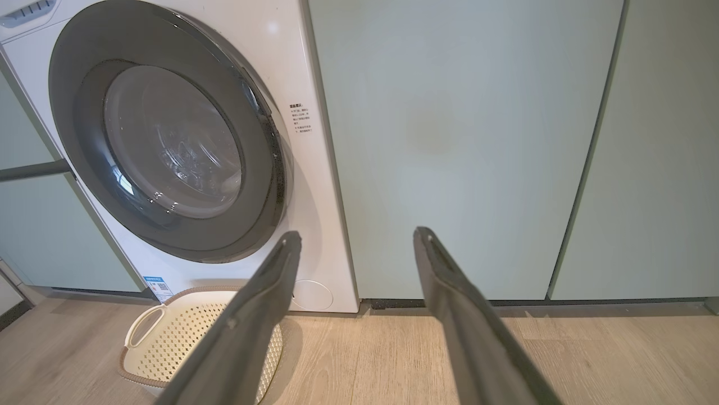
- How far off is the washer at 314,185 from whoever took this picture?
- 0.523 m
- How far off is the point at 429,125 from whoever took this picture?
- 0.441 m
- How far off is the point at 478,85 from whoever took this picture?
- 0.404 m
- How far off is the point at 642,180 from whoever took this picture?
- 0.440 m
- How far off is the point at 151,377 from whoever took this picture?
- 0.569 m
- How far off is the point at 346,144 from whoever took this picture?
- 0.475 m
